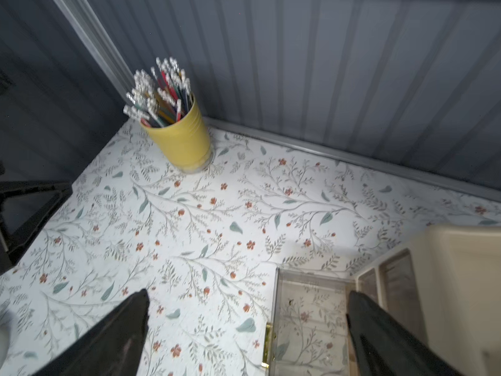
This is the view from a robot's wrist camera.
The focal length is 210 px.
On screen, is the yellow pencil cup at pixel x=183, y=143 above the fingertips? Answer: Yes
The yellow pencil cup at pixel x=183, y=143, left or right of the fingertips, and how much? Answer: 5.3 in to the left
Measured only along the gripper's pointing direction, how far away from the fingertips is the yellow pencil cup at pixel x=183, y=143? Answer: About 13.3 in
